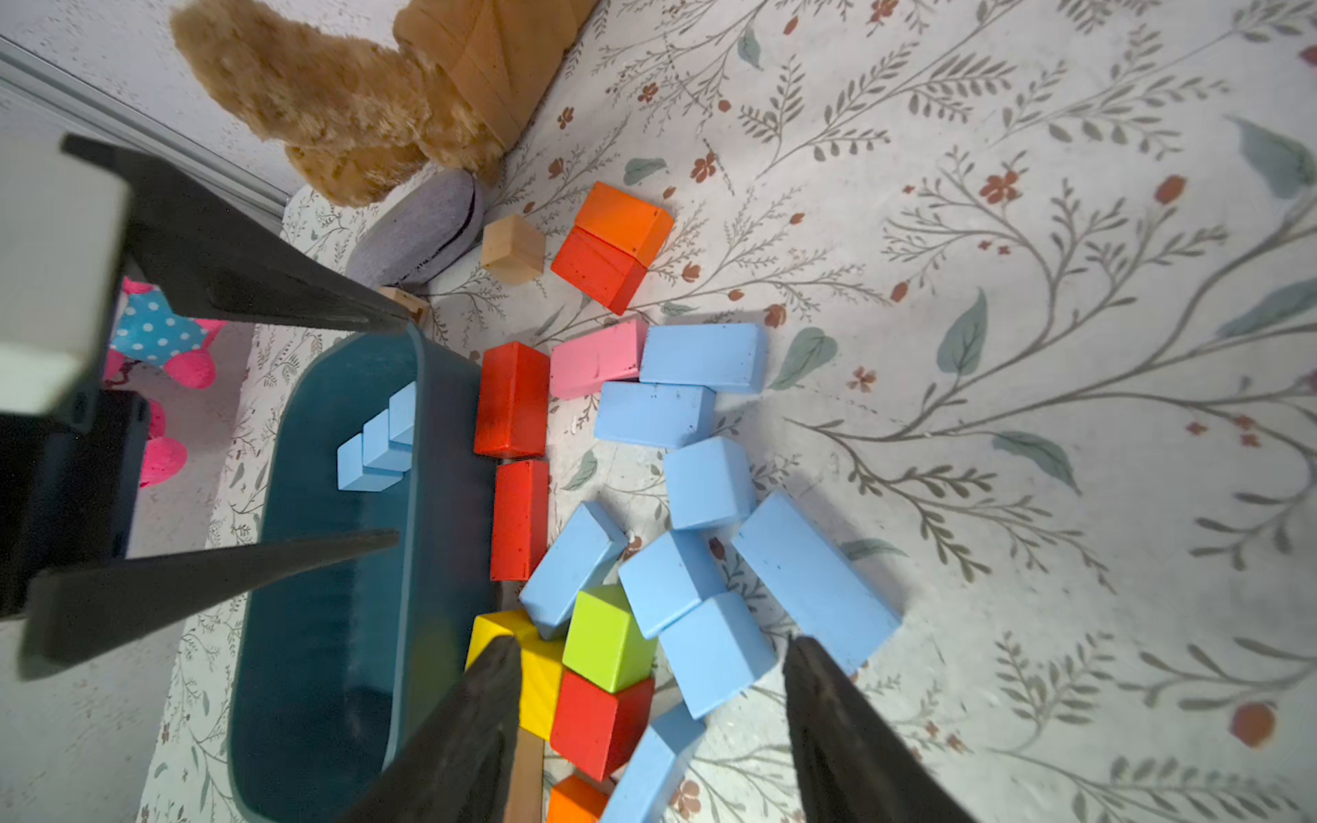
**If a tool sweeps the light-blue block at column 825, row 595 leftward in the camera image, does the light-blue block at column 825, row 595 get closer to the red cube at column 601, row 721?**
Yes

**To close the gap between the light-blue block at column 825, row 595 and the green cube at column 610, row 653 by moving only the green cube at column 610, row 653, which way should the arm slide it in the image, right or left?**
Right

